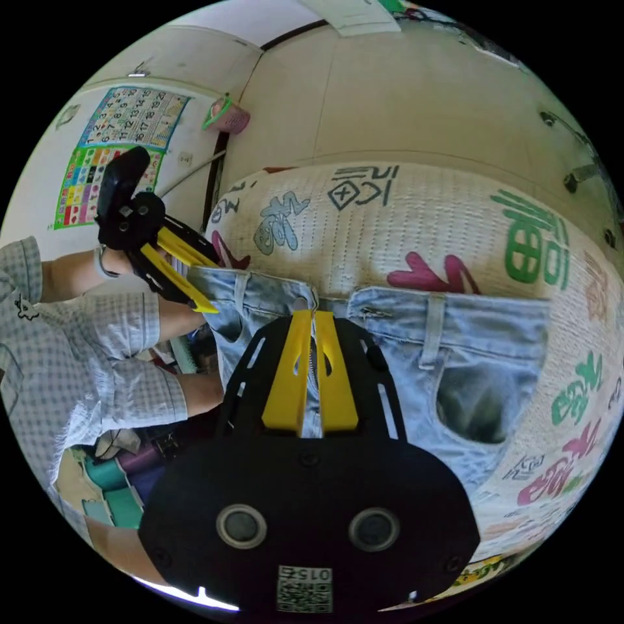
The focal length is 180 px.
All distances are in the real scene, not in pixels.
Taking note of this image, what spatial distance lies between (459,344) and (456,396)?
59mm

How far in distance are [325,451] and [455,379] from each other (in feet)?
0.57

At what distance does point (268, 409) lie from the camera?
6.3 centimetres

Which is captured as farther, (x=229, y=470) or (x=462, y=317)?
(x=462, y=317)

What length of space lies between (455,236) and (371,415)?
6.97 inches

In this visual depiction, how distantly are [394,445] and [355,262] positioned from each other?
0.17m

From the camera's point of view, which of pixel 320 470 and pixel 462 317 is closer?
pixel 320 470

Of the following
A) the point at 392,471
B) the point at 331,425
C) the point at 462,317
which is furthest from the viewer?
the point at 462,317

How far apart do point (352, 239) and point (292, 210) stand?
0.09 metres

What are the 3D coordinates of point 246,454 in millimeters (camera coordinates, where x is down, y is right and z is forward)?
(42, -19, 44)

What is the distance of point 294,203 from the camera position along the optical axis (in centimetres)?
21.6

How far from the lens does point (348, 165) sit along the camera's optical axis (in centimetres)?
18.5

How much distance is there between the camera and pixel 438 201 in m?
0.14

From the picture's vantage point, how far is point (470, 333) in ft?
0.42

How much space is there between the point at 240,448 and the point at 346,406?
0.135 feet

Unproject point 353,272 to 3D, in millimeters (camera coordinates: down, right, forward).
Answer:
(-45, 45, 185)

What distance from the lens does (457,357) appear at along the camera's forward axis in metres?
0.14

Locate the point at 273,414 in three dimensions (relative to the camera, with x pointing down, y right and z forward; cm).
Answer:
(3.7, -1.3, 6.2)

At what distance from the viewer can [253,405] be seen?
2.52 inches

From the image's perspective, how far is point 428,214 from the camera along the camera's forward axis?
144 mm

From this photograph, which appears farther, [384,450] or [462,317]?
[462,317]

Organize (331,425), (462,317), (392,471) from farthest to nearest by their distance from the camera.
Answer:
(462,317) > (331,425) > (392,471)

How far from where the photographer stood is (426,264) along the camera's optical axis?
0.15 meters
